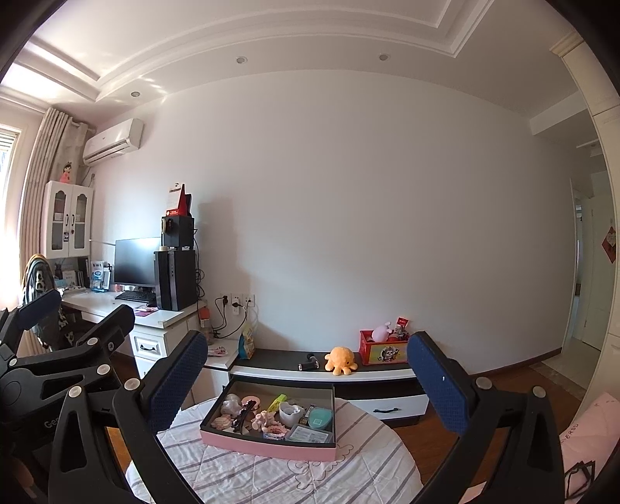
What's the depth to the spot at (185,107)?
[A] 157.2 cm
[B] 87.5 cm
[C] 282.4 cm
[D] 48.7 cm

[A] 157.2 cm

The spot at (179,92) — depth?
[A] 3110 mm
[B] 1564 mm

[B] 1564 mm

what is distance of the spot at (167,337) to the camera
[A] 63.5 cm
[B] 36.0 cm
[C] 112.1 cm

[C] 112.1 cm

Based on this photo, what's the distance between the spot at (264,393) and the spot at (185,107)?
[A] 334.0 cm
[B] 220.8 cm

[B] 220.8 cm

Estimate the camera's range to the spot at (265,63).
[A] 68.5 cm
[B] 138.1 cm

[B] 138.1 cm

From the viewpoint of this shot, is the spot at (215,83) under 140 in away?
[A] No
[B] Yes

[B] Yes

